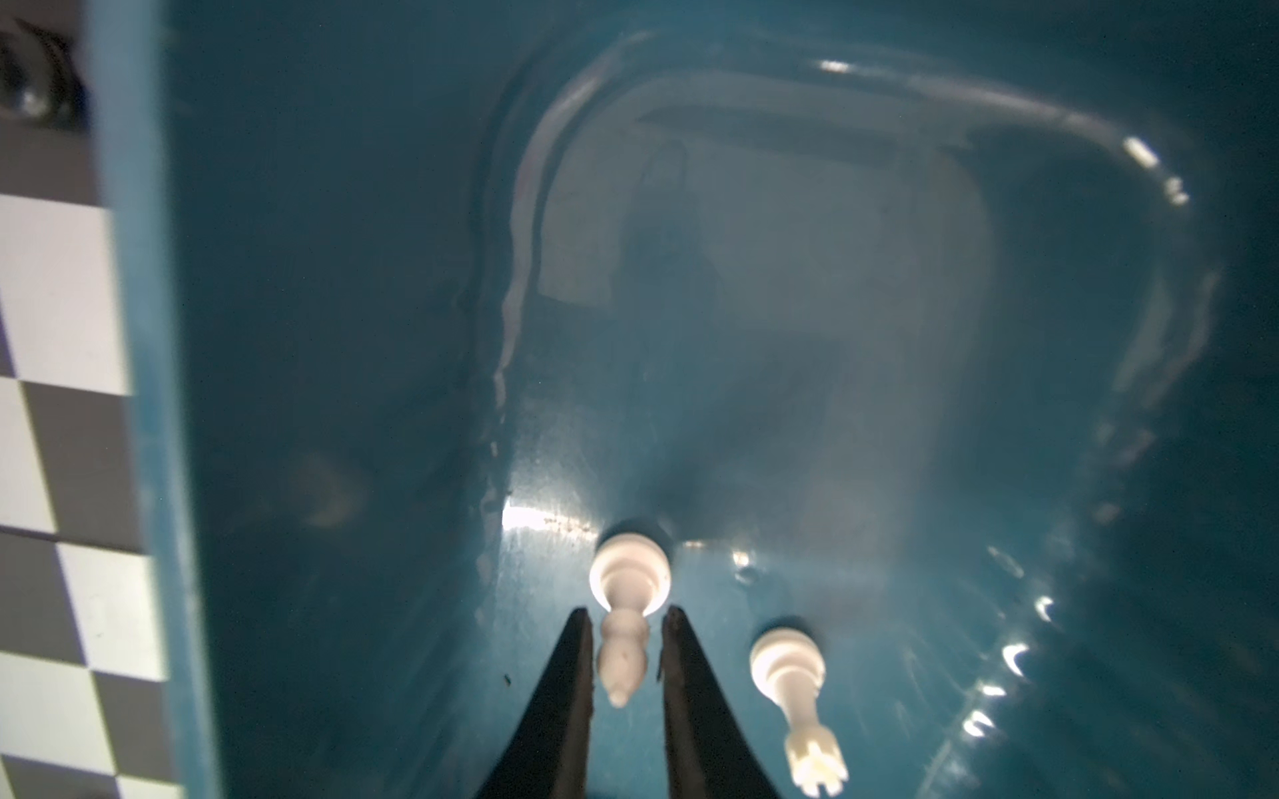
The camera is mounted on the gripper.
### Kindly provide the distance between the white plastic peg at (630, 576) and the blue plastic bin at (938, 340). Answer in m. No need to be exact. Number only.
0.08

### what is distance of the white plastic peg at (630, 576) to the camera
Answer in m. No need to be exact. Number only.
0.10

